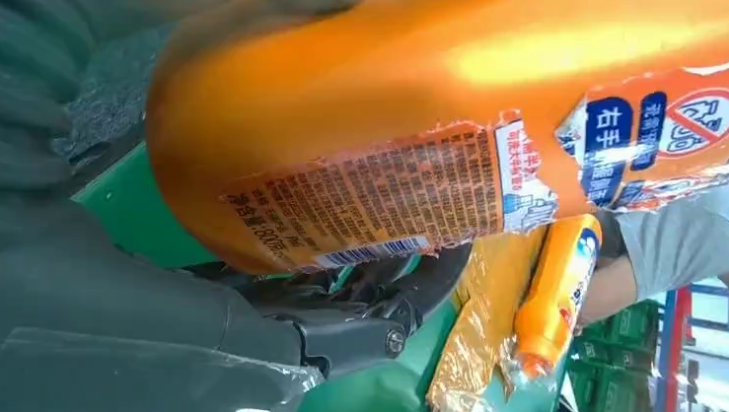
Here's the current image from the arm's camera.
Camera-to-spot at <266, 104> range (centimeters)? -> Approximately 9.9 cm
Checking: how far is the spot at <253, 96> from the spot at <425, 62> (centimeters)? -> Approximately 4.1 cm
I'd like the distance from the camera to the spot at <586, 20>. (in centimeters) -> Approximately 8.6 cm
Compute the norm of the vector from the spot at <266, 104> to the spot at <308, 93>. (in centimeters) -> Approximately 1.0 cm
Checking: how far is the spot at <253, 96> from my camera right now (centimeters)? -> Approximately 9.9 cm
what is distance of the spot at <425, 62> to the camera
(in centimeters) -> Approximately 9.1 cm
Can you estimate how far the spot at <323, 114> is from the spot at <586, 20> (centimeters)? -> Approximately 5.9 cm
